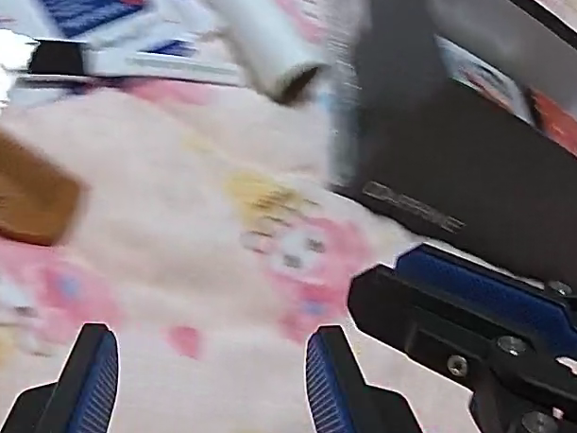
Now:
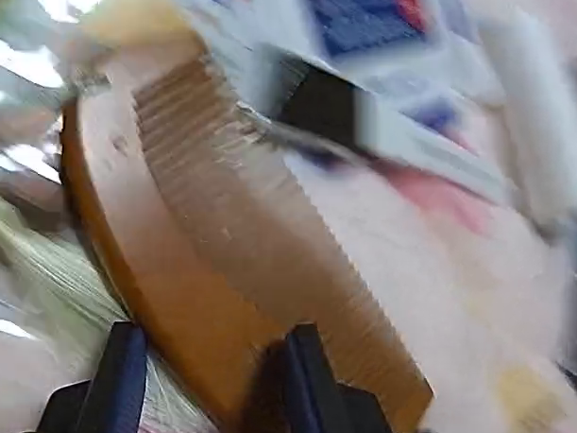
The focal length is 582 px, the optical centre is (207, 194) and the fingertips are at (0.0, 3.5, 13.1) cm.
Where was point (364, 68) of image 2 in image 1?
[94, 35]
